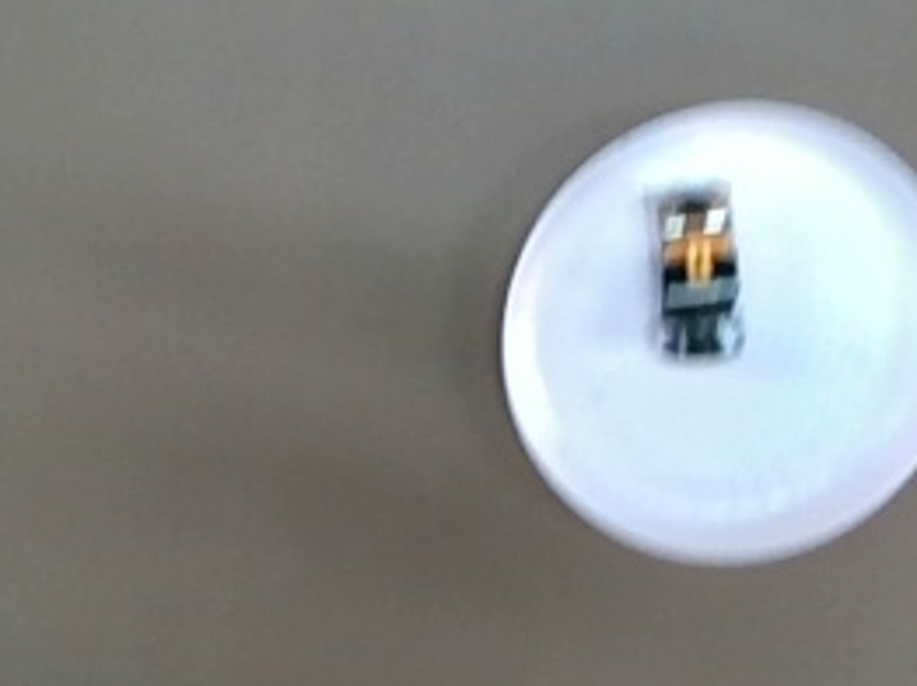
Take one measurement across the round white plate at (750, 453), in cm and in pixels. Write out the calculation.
True size ≈ 19.2 cm
Edges: (735, 103), (735, 561)
Apparent size = 561 − 103 = 458 px
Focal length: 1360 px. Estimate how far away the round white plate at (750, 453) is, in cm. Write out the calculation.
Distance from the camera = focal length × true size / apparent size = 1360 × 19.2 / 458 = 57.0 cm
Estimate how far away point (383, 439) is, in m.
0.577
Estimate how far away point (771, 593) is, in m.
0.586
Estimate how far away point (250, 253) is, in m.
0.562
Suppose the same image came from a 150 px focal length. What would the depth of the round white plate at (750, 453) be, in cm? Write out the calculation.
Distance from the camera = focal length × true size / apparent size = 150 × 19.2 / 458 = 6.3 cm
